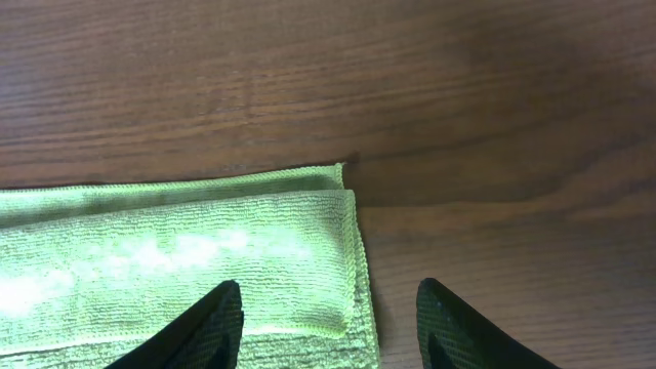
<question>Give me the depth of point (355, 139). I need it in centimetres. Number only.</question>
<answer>19.4</answer>
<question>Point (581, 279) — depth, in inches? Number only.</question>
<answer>6.6</answer>
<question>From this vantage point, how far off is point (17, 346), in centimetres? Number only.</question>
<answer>17.5</answer>
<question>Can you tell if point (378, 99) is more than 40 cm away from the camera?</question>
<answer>No</answer>
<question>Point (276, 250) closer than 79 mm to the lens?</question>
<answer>No</answer>
